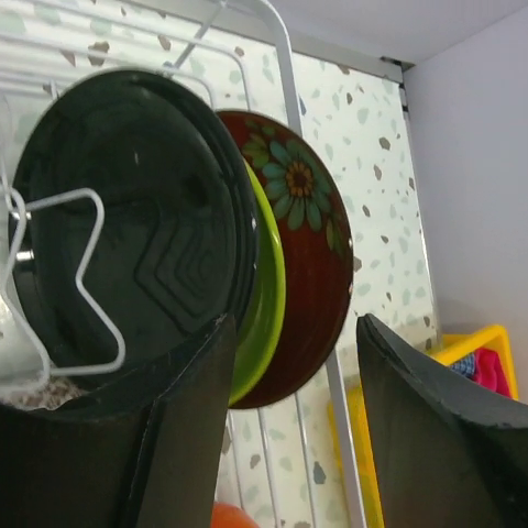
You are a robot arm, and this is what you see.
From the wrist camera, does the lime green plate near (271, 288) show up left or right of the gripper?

Left

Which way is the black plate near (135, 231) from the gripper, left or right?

Left

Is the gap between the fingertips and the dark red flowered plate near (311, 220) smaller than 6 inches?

Yes

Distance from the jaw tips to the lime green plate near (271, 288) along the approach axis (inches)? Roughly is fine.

1 inch

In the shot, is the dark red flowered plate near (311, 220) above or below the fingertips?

Above

